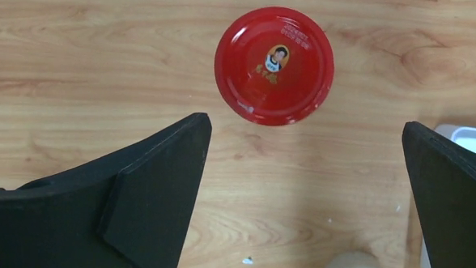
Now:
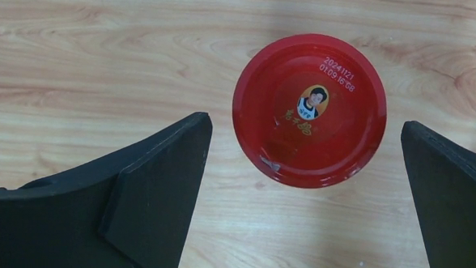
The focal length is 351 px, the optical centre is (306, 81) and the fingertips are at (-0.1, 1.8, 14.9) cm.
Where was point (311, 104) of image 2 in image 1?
[276, 59]
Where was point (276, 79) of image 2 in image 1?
[247, 43]
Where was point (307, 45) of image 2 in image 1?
[269, 15]
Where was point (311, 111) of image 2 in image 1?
[276, 65]
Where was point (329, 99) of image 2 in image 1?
[290, 55]
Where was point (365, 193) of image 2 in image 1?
[331, 158]
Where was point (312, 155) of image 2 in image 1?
[278, 98]
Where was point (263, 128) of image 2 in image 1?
[238, 82]
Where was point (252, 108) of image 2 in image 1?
[229, 68]
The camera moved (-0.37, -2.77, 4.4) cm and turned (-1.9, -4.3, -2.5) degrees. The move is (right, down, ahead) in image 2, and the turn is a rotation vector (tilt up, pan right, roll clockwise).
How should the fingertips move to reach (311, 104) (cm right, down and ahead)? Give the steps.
Same point in image 1: (276, 59)
Lens distortion: small
Corrected for the turn = (276, 59) rotated by (1.9, 4.3, 2.5) degrees = (304, 47)
Disparity in y = 47 - 104 = -57 px
Pixels from centre = 47 - 81 = -34 px
Depth = (focal length * move down - pixels from centre * move ahead) / disparity = (351 * (-2.77) - (-34) * 4.4) / (-57) = (-972.27 - (-149.6)) / (-57) = -822.67 / (-57) = 14.4 cm
Right of the camera = (x - centre x) * depth / focal length = (311 - 306) * 14.4 / 351 = 0.2 cm
Down from the camera = (y - centre y) * depth / focal length = (104 - 81) * 14.4 / 351 = 0.9 cm
Offset = (right, down, depth) - fingertips = (0.2, 0.9, 14.4) - (-0.1, 1.8, 14.9) = (0.3, -0.9, -0.5) cm
Between the fingers? yes
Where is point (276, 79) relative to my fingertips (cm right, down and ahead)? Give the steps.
Same point in image 1: (247, 43)
Lens distortion: small
Corrected for the turn = (247, 43) rotated by (1.9, 4.3, 2.5) degrees = (276, 30)
Disparity in y = 30 - 79 = -49 px
Pixels from centre = 30 - 81 = -51 px
Depth = (focal length * move down - pixels from centre * move ahead) / disparity = (351 * (-2.77) - (-51) * 4.4) / (-49) = (-972.27 - (-224.4)) / (-49) = -747.87 / (-49) = 15.3 cm
Right of the camera = (x - centre x) * depth / focal length = (276 - 306) * 15.3 / 351 = -1.3 cm
Down from the camera = (y - centre y) * depth / focal length = (79 - 81) * 15.3 / 351 = -0.1 cm
Offset = (right, down, depth) - fingertips = (-1.3, -0.1, 15.3) - (-0.1, 1.8, 14.9) = (-1.2, -1.9, 0.4) cm
Between the fingers? no
